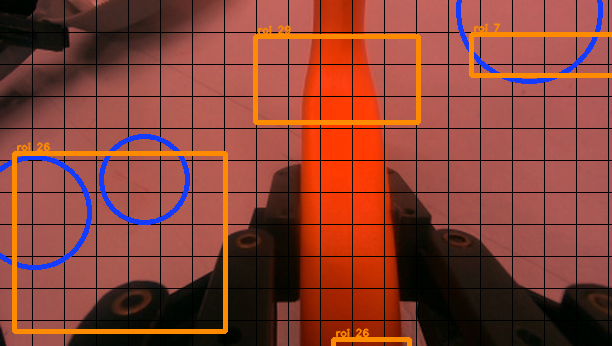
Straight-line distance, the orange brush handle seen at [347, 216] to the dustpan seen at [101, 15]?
About 11.8 inches.

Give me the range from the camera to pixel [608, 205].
About 5.1 inches.

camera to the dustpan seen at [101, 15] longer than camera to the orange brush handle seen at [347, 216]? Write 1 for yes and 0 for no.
1

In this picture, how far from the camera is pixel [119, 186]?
About 8.6 inches.

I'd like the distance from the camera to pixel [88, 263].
About 7.6 inches.

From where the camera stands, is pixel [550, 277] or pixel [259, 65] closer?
Pixel [550, 277].

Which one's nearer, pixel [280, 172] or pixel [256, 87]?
Pixel [280, 172].

